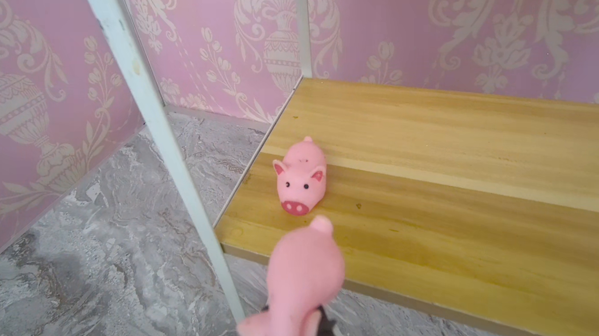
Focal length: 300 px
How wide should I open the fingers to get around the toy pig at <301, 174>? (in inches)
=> 1.2 in
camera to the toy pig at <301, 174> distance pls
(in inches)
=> 7.2 in
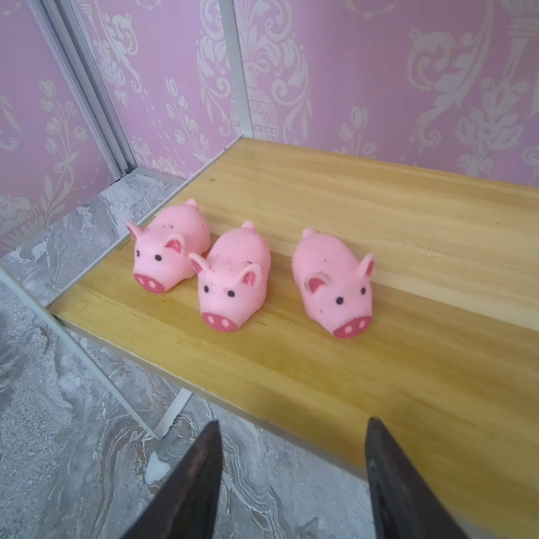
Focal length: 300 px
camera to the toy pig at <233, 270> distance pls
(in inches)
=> 5.1 in
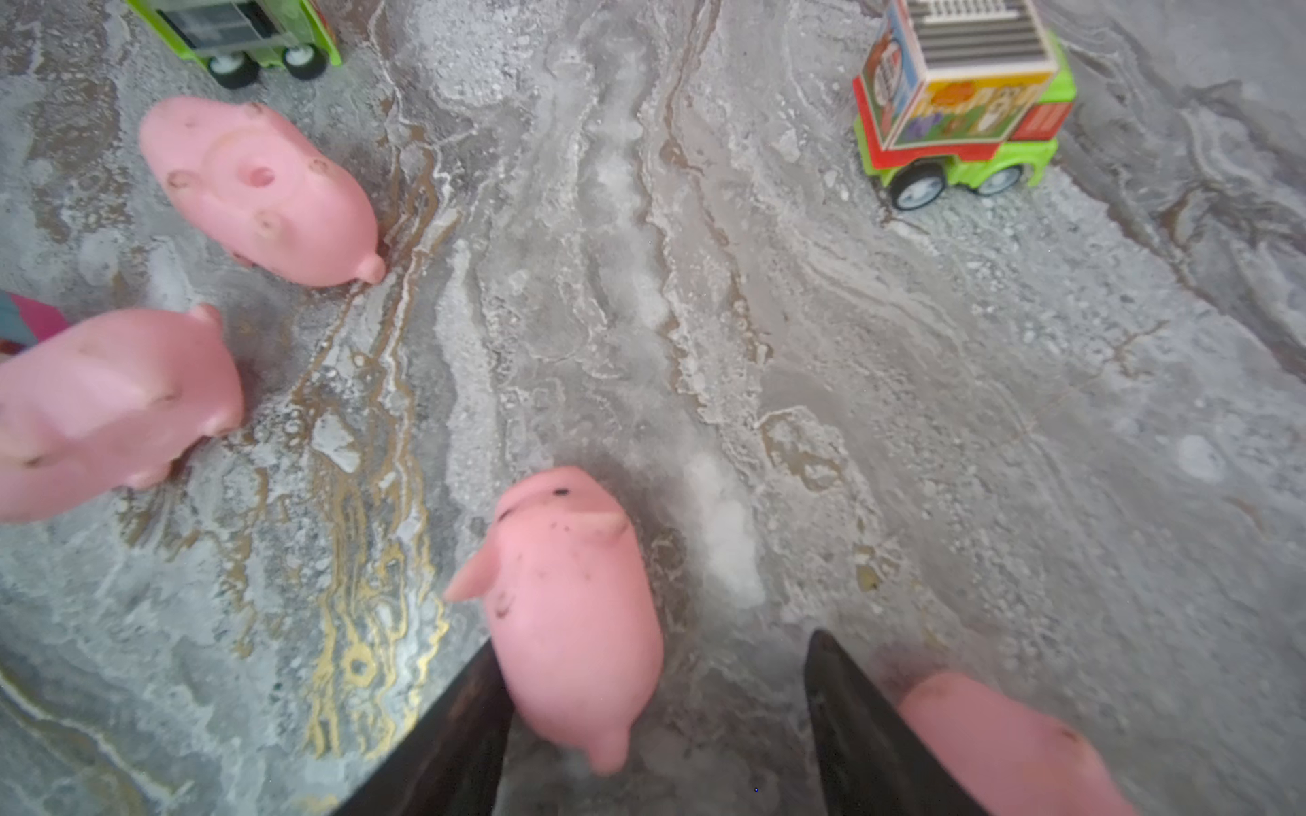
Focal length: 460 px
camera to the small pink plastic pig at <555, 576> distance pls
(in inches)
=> 3.1 in
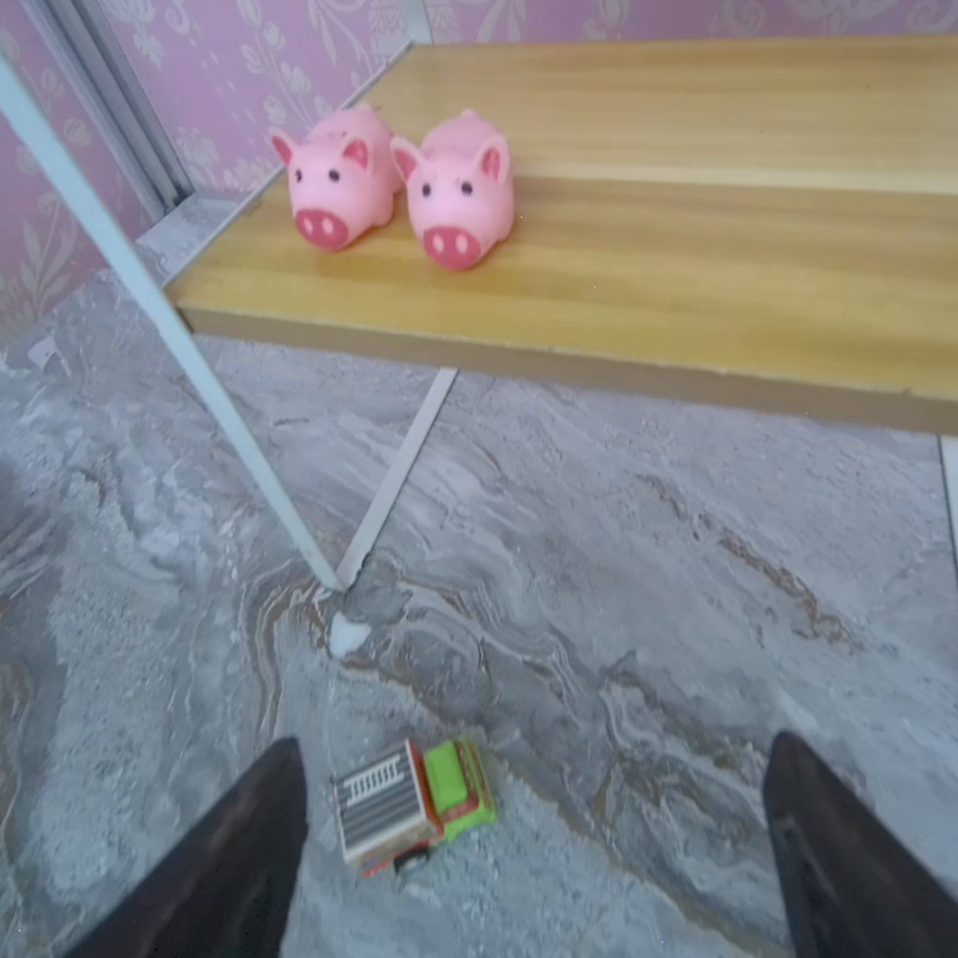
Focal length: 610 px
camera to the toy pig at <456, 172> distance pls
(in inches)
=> 6.5 in
